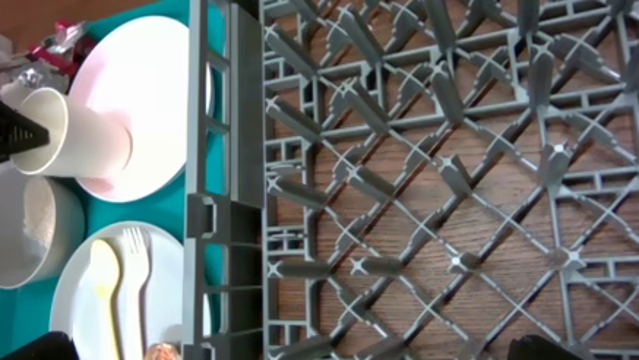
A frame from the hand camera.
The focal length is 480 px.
Tell me how far into the scene the spot at pixel 78,234 sits, measured from the camera. ~455 millimeters.
How do the spot at pixel 234,212 and the spot at pixel 553,293 compare, which is closer to the camera? The spot at pixel 553,293.
Estimate how far from the lens the spot at pixel 233,101 is. ~356 millimeters.
Quick one: depth of the spot at pixel 199,3? ~336 millimeters.
How much distance separates the camera from the spot at pixel 130,2? ~510 millimeters.
